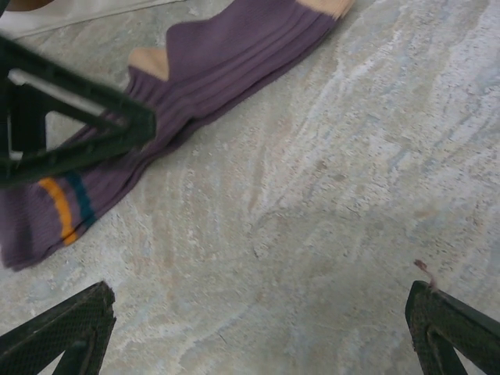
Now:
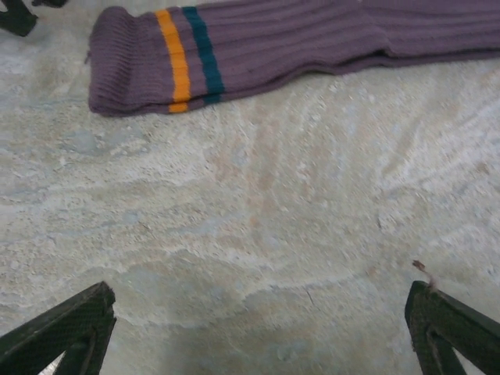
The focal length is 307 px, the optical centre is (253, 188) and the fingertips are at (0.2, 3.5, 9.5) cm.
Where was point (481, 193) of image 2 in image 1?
[325, 188]
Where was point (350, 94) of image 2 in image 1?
[209, 151]
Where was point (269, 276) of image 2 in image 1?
[191, 335]
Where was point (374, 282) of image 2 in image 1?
[264, 304]
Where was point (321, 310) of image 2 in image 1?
[233, 345]
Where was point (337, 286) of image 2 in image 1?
[238, 320]
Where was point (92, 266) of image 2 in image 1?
out of view
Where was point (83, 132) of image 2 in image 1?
[39, 282]
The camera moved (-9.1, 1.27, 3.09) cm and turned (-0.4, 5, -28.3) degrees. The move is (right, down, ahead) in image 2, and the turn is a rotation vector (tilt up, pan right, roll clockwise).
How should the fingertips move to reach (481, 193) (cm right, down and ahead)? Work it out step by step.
In image 1: (325, 188)
Lens distortion: small
With the camera's turn undone = (325, 188) rotated by (0.4, -5, 28.3) degrees = (290, 213)
Parallax in x = 290 - 481 = -191 px
Pixels from centre = 290 - 253 = 37 px
Depth = (focal length × move right - pixels from centre × move ahead) / parallax = (307 × (-9.1) - 37 × 3.09) / (-191) = (-2793.7 - 114.33) / (-191) = -2908.03 / (-191) = 15.2 cm
Right of the camera ≈ 11.5 cm
Down from the camera ≈ 0.3 cm
Offset = (right, down, depth) - fingertips = (11.5, 0.3, 15.2) - (0.2, 3.5, 9.5) = (11.3, -3.2, 5.7) cm
Would closing now pinch that exact spot? no
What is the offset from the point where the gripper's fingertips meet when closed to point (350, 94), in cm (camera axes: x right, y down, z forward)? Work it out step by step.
In image 1: (209, 151)
Lens distortion: small
With the camera's turn undone = (209, 151) rotated by (0.4, -5, 28.3) degrees = (206, 125)
Parallax in x = 206 - 350 = -144 px
Pixels from centre = 206 - 253 = -47 px
Depth = (focal length × move right - pixels from centre × move ahead) / parallax = (307 × (-9.1) - (-47) × 3.09) / (-144) = (-2793.7 - (-145.23)) / (-144) = -2648.47 / (-144) = 18.4 cm
Right of the camera = (x - centre x) × depth / focal length = (350 - 253) × 18.4 / 307 = 5.8 cm
Down from the camera = (y - centre y) × depth / focal length = (94 - 188) × 18.4 / 307 = -5.6 cm
Offset = (right, down, depth) - fingertips = (5.8, -5.6, 18.4) - (0.2, 3.5, 9.5) = (5.6, -9.1, 8.9) cm
Would closing now pinch that exact spot? no
